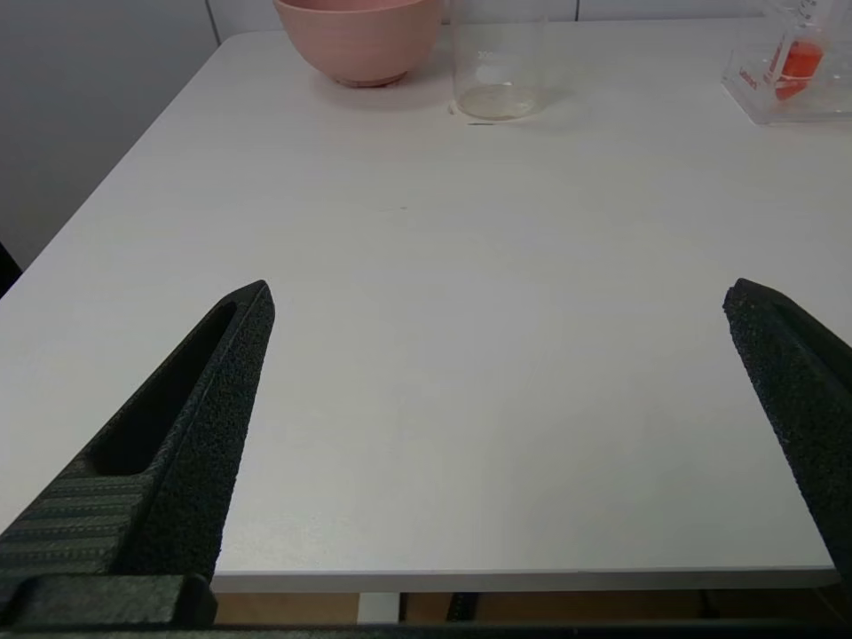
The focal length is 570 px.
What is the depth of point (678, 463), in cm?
23.3
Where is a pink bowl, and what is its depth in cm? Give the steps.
Pixel: (363, 41)
Edge pixels: (293, 43), (434, 43)
Size in the image = 434 - 293 = 141 px
Real size ≈ 11.8 cm
Distance from the camera = focal length × real size / size in the image = 570 × 11.8 / 141 = 47.7 cm
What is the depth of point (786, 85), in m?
0.423
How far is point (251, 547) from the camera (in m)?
0.214
